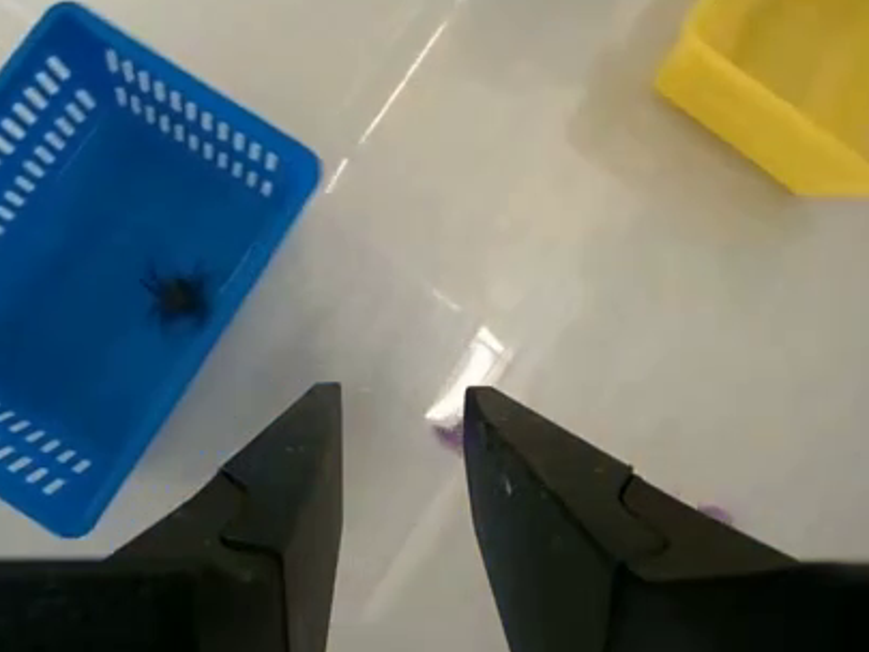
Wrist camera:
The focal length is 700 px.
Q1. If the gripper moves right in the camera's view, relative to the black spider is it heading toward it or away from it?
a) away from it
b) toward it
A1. a) away from it

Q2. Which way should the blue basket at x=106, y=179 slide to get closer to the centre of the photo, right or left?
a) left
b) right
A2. b) right

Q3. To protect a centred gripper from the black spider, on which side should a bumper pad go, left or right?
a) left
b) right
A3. a) left

